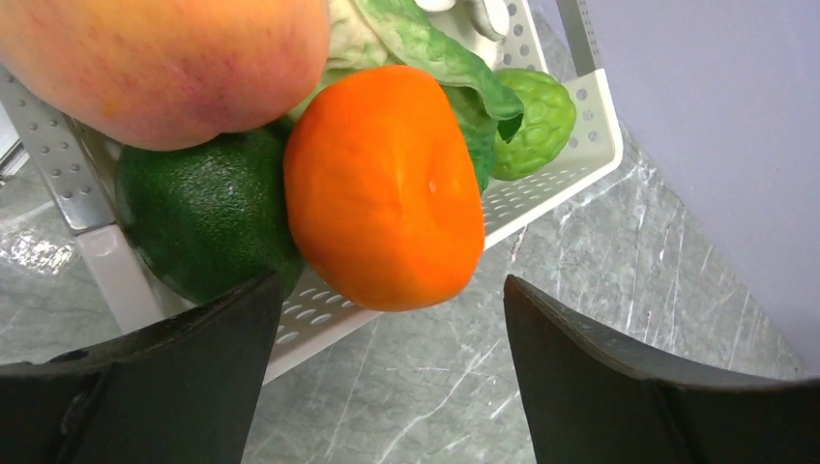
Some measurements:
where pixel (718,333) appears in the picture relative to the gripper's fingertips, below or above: below
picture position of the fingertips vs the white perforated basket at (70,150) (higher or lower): lower
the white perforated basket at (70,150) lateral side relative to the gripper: left
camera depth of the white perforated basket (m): 0.112
